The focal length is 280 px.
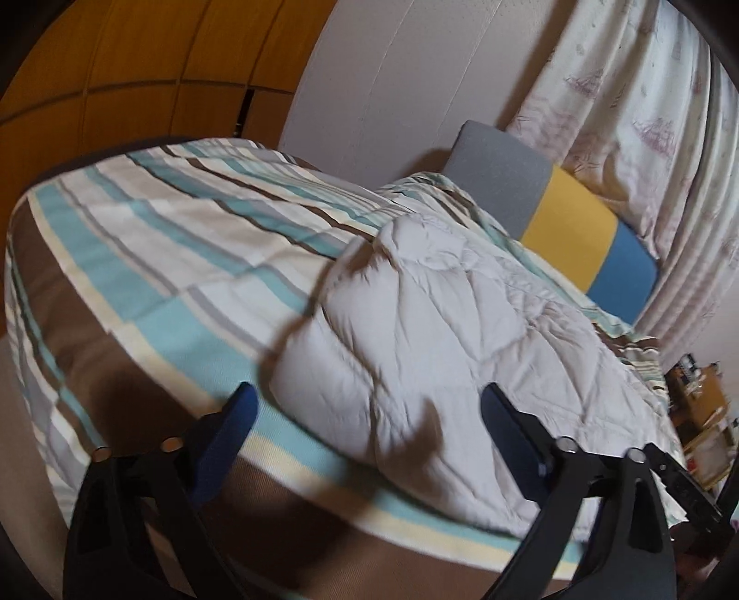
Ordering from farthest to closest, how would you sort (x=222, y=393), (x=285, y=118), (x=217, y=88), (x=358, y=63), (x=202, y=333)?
1. (x=285, y=118)
2. (x=358, y=63)
3. (x=217, y=88)
4. (x=202, y=333)
5. (x=222, y=393)

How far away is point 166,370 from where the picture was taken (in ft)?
0.465

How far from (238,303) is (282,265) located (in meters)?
0.078

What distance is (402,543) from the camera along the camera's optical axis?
12.0 cm

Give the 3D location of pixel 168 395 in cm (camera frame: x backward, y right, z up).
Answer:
(-13.1, -11.9, -5.1)

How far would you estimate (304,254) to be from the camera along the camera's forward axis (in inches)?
11.63

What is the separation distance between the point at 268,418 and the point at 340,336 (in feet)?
0.221

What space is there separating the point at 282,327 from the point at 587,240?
3.857 ft

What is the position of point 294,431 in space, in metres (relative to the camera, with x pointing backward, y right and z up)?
(-0.153, -0.044, -0.072)

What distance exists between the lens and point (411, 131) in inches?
45.97

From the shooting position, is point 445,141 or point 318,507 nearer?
point 318,507

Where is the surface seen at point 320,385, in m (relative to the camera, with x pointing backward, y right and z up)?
(-0.142, -0.026, -0.040)

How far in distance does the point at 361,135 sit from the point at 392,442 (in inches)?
57.98

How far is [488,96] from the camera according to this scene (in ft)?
3.130

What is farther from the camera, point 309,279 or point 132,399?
point 309,279

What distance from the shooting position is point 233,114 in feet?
3.110

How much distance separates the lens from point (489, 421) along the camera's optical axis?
98mm

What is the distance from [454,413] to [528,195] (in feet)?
3.390

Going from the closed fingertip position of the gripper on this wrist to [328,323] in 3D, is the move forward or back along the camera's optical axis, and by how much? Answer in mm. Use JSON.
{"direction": "forward", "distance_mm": 24}

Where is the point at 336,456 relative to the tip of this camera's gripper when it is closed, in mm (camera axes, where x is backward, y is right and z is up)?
(-21, -20, -53)

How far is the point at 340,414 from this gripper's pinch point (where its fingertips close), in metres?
0.027

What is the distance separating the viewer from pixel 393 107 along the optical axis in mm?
1135

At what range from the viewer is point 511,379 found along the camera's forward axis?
0.170m

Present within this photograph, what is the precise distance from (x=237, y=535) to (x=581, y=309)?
121.0 centimetres

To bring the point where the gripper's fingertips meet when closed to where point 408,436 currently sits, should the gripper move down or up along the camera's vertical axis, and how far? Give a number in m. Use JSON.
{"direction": "down", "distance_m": 0.030}

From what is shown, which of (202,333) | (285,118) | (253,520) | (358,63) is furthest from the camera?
(285,118)

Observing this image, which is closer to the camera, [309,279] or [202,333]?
[202,333]
